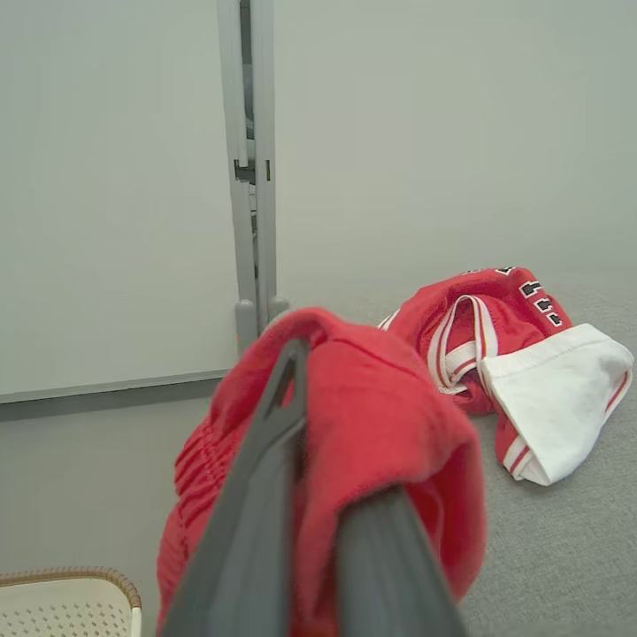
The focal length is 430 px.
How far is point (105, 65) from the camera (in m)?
0.655
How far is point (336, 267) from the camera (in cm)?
87.3
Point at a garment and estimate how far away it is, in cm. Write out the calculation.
Location: (534, 368)
Edges: (450, 279), (595, 441)
Size in the image = sqrt((595 - 450)**2 + (441 - 279)**2) = 217 px
Real size ~ 16.6 cm
Depth = focal length * real size / size in the image = 430 * 16.6 / 217 = 32.9 cm
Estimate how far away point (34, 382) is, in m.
0.851
